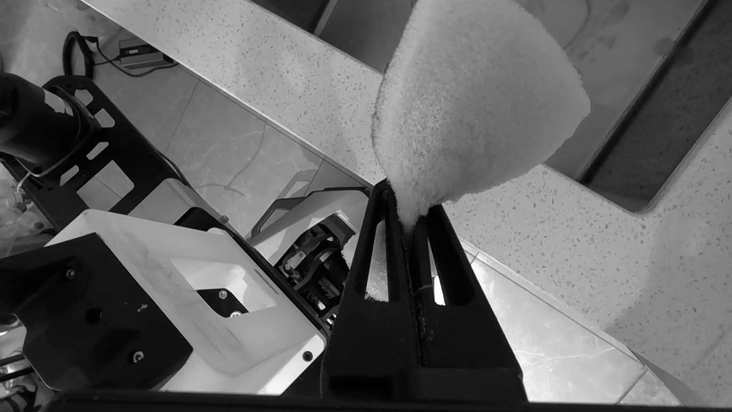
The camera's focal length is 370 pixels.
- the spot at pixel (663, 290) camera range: 31.3 cm
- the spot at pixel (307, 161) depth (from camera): 128.1 cm
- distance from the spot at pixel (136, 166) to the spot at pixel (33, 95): 12.0 cm
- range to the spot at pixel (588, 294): 32.9 cm
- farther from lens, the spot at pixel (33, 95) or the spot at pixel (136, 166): the spot at pixel (136, 166)
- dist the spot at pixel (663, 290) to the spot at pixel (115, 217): 43.3 cm
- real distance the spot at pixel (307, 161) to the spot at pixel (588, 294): 106.2 cm
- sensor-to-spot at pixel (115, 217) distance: 24.7 cm
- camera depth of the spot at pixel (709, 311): 30.5 cm
